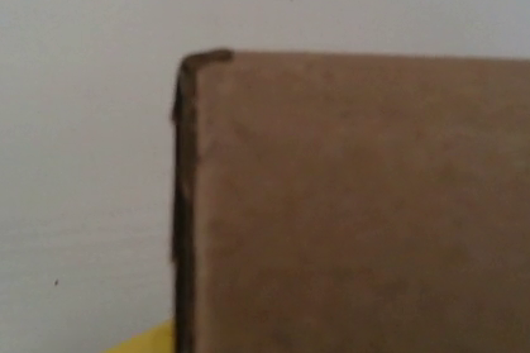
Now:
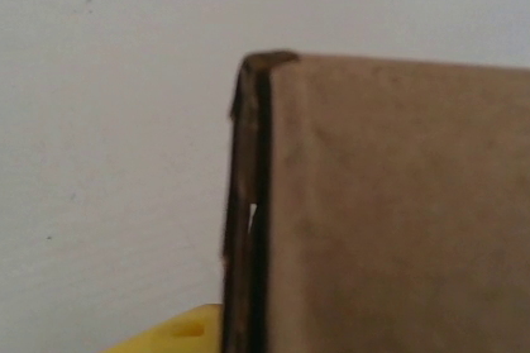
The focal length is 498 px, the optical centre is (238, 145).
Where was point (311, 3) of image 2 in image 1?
[506, 27]
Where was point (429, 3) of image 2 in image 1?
out of view
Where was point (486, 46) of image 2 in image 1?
out of view
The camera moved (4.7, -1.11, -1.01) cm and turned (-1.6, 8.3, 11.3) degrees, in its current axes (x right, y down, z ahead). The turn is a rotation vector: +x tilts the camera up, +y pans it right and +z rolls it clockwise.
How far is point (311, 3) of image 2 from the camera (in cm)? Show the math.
Match in image 1: (506, 27)
Lens distortion: small
Without the rotation = (506, 27) rotated by (1.6, -8.3, -11.3) degrees = (394, -21)
Parallax in x = 394 - 311 = 83 px
Pixels from centre = 394 - 238 = 156 px
Depth = (focal length * move right - pixels from centre * move ahead) / parallax = (498 * 4.7 - 156 * (-1.01)) / 83 = (2340.6 - (-157.56)) / 83 = 2498.16 / 83 = 30.1 cm
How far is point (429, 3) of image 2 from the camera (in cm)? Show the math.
Match in image 1: out of view, so can't triangulate
Depth ≈ 34.0 cm
